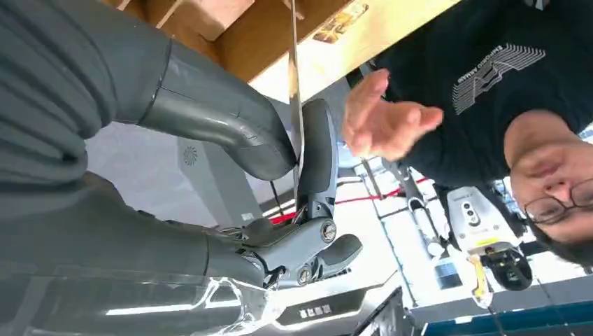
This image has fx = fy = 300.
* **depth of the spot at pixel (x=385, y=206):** 6.31 meters
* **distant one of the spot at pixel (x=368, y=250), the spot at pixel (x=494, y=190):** the spot at pixel (x=368, y=250)
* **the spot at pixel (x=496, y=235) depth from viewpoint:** 1.61 meters
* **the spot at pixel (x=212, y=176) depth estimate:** 1.32 meters
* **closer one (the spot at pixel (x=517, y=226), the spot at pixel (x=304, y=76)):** the spot at pixel (x=304, y=76)
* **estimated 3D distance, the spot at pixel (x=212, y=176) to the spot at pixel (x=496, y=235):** 1.50 meters
